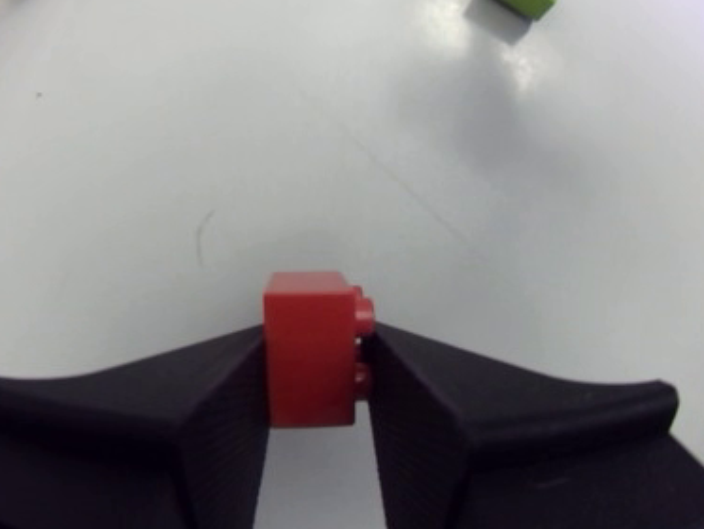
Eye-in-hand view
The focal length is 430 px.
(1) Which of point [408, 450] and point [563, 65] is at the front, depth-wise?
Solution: Point [408, 450] is in front.
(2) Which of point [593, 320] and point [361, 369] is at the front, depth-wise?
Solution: Point [361, 369] is in front.
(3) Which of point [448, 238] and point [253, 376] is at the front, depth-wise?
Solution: Point [253, 376] is in front.
